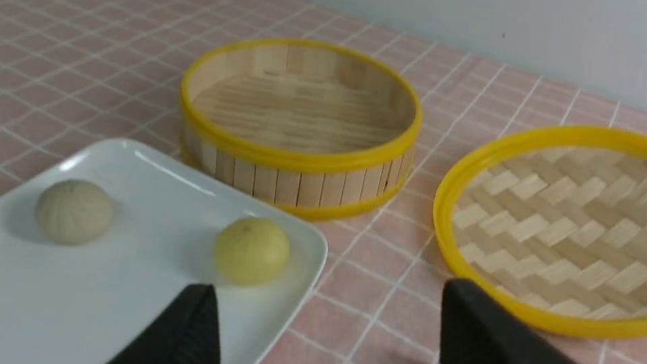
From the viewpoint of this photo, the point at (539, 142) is 57.1 centimeters away.
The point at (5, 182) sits 51.3 centimeters from the camera.
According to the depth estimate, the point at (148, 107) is 63.2 centimeters from the camera.
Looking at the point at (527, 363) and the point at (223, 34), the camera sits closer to the point at (527, 363).
